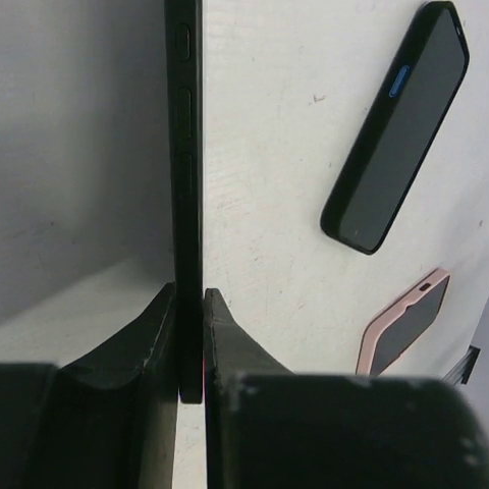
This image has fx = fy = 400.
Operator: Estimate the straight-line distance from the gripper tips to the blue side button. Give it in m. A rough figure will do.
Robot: 0.19 m
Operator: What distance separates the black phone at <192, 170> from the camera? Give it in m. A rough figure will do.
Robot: 0.10 m
